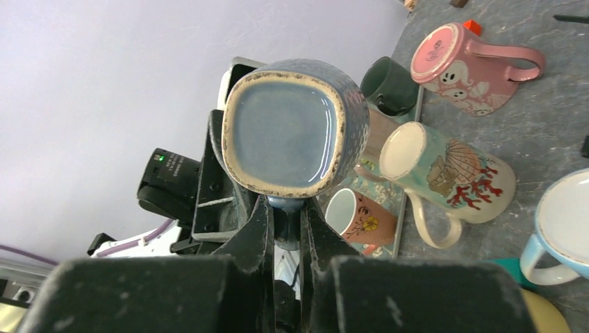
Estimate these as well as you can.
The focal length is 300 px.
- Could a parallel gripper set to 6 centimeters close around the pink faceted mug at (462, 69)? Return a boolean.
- false
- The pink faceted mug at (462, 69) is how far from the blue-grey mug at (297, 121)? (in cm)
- 36.4 centimeters
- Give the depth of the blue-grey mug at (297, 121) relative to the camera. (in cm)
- 9.9 centimeters
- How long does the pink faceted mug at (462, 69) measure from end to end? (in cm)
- 14.0 centimeters
